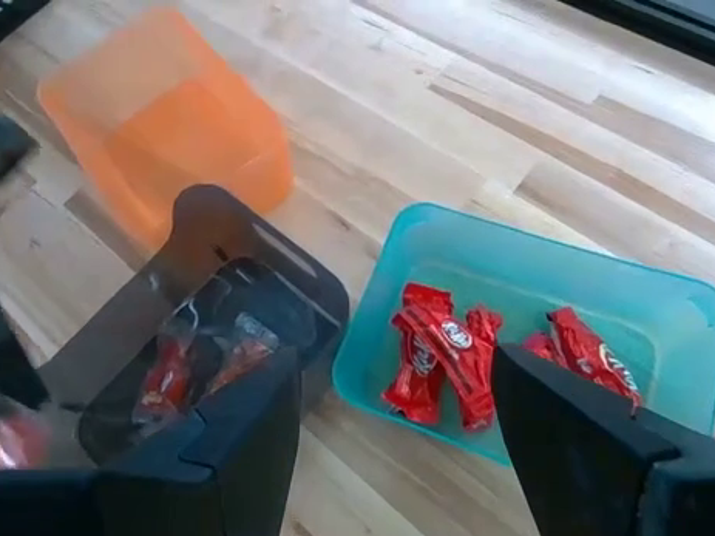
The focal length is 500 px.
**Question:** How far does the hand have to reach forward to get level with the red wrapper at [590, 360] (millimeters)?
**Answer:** 164

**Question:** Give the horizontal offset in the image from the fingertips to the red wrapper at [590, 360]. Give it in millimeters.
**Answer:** 126 right

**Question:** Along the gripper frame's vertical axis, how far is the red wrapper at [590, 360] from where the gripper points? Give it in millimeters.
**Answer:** 92 down

